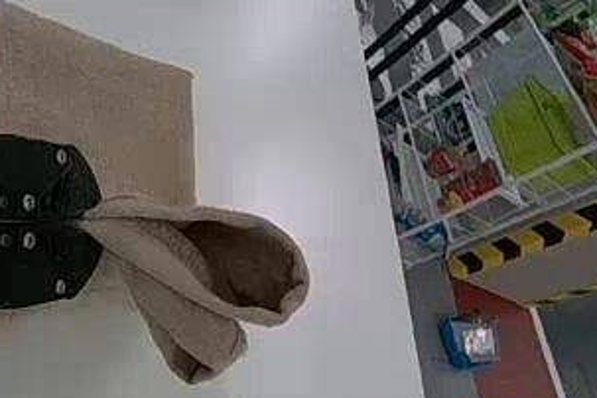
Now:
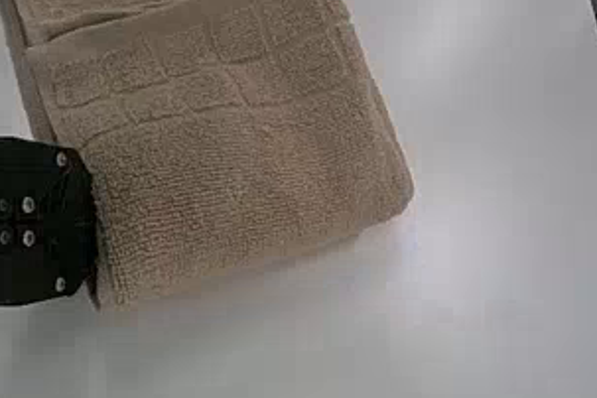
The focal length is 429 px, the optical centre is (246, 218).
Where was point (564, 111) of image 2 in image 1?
[344, 123]
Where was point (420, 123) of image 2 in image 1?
[259, 132]
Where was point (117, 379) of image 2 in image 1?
[102, 291]
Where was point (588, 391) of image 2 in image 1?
[351, 285]
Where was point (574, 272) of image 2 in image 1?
[346, 222]
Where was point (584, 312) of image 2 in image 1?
[351, 244]
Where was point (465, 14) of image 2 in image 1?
[285, 54]
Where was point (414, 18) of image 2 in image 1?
[252, 57]
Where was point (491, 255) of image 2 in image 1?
[302, 214]
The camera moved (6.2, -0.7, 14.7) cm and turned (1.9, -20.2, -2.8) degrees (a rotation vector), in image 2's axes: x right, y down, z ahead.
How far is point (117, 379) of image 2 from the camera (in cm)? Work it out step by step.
In image 1: (102, 291)
Lens distortion: small
Without the rotation = (102, 291) rotated by (-1.9, 20.2, 2.8) degrees = (254, 298)
Parallax in x = 254 - 117 = 137 px
Pixels from centre = 254 - 246 = 8 px
Depth = (focal length * move right - pixels from centre * move ahead) / parallax = (429 * 6.2 - 8 * 14.7) / 137 = (2659.8 - 117.6) / 137 = 2542.2 / 137 = 18.6 cm
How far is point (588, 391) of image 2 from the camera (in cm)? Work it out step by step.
In image 1: (351, 285)
Lens distortion: small
Without the rotation = (351, 285) rotated by (-1.9, 20.2, 2.8) degrees = (531, 323)
Parallax in y = 323 - 391 = -68 px
Pixels from centre = 323 - 218 = 105 px
Depth = (focal length * move down - pixels from centre * move ahead) / parallax = (429 * (-0.7) - 105 * 14.7) / (-68) = (-300.3 - 1543.5) / (-68) = -1843.8 / (-68) = 27.1 cm
